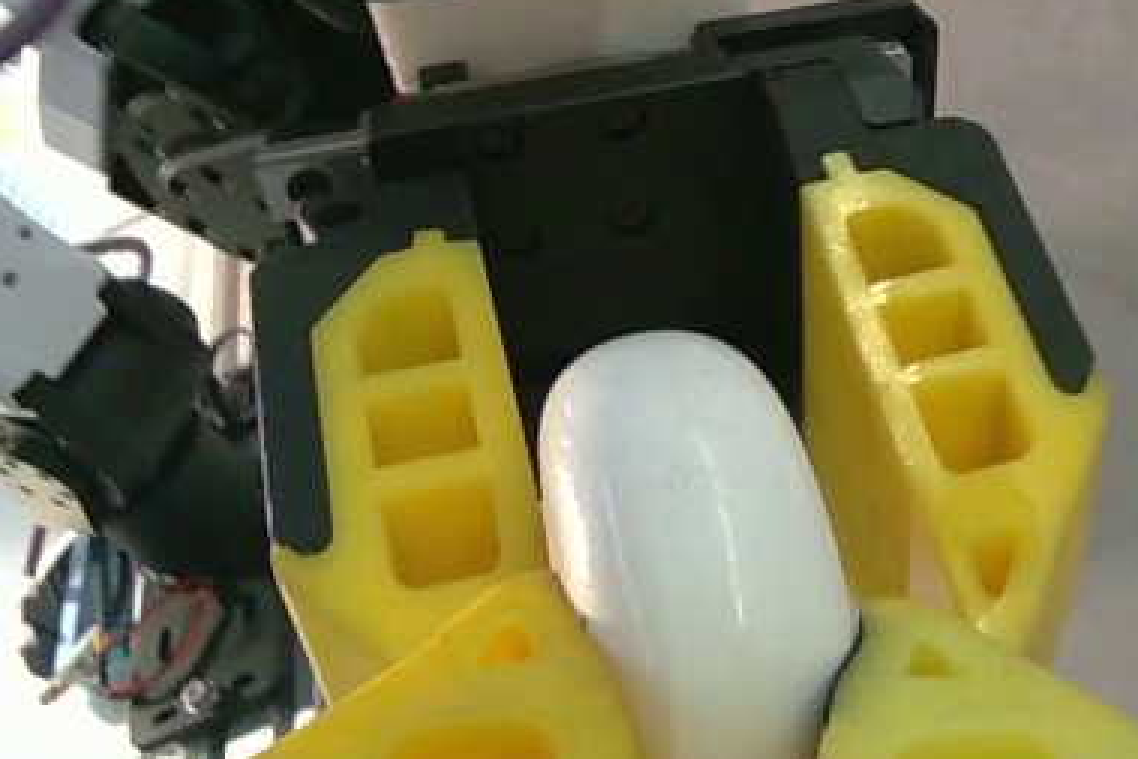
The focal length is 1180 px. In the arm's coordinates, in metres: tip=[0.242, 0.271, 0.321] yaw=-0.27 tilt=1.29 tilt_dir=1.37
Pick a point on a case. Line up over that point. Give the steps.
Case: at (674, 478)
Where the gripper would land: (722, 673)
Offset right in the image ≈ 0.002 m
Offset up in the image ≈ 0.004 m
Image right, in the arm's axes = (cos(yaw), sin(yaw)) = (cos(-0.27), sin(-0.27)) = (0.964, -0.267)
Image up, in the arm's axes = (-sin(yaw), cos(yaw)) = (0.267, 0.964)
Move = offset right × image right + offset up × image up = 0.002 × (0.964, -0.267) + 0.004 × (0.267, 0.964) = (0.003, 0.003) m
New position = tip + move = (0.242, 0.271) + (0.003, 0.003) = (0.245, 0.274) m
Length of the move = √(0.003² + 0.003²) = 0.004 m
Lined up to begin with (within 0.02 m)? 0.004 < 0.02, so yes
